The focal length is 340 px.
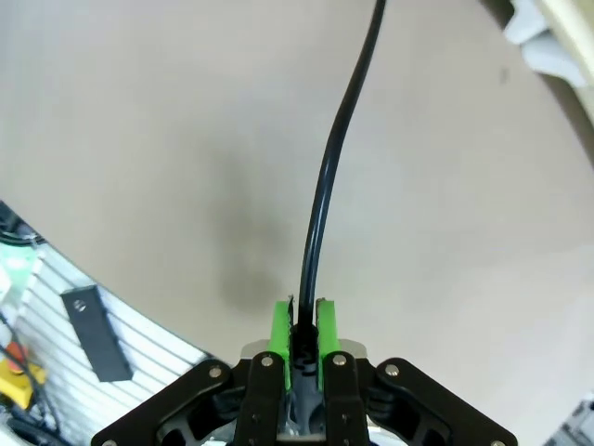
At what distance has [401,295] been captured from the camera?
283 millimetres

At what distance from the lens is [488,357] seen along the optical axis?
12.75 inches

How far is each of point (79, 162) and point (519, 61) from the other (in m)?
0.393

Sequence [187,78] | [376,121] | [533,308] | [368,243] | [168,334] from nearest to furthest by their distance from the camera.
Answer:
1. [187,78]
2. [376,121]
3. [368,243]
4. [533,308]
5. [168,334]

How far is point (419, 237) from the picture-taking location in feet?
0.889

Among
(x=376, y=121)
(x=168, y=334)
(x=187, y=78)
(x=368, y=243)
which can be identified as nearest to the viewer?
(x=187, y=78)

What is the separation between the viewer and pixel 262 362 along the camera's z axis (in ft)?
0.337

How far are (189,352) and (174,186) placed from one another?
0.931ft

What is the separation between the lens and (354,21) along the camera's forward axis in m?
0.218

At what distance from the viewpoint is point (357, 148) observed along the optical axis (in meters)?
0.245

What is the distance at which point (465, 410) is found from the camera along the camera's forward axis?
77mm

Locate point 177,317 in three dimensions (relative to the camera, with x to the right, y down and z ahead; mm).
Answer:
(-99, 71, 260)

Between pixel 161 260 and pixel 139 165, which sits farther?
pixel 161 260

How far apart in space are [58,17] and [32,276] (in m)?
0.349

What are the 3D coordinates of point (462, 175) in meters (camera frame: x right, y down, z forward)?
(0.141, -0.047, 0.262)

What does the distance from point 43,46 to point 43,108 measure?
0.178ft

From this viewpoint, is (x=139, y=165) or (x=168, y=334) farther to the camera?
(x=168, y=334)

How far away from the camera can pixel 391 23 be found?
0.221 meters

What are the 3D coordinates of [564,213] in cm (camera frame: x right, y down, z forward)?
(29.7, -1.9, 29.1)

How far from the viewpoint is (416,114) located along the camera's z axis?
244 mm

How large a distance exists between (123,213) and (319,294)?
0.168 m

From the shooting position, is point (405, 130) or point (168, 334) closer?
point (405, 130)

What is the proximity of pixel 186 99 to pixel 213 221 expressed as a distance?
0.301 ft
